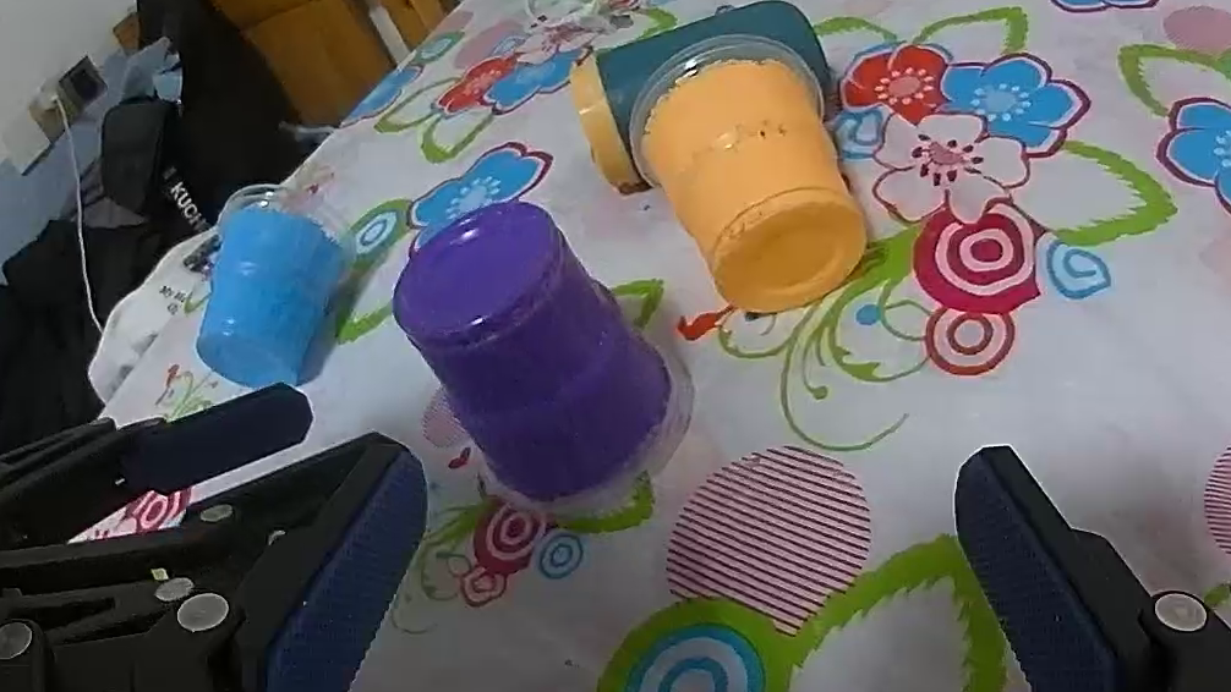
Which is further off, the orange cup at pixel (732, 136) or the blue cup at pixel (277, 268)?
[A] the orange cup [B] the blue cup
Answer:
B
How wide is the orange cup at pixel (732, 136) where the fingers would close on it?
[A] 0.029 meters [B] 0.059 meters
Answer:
B
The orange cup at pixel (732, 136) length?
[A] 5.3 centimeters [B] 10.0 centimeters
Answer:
B
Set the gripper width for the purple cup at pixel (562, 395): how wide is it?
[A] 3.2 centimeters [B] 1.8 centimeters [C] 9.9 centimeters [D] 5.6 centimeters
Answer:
D
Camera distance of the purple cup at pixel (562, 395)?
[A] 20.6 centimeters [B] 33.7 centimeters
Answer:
A
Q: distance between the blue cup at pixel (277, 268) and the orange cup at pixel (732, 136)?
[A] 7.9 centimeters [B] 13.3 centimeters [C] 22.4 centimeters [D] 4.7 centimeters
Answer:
C
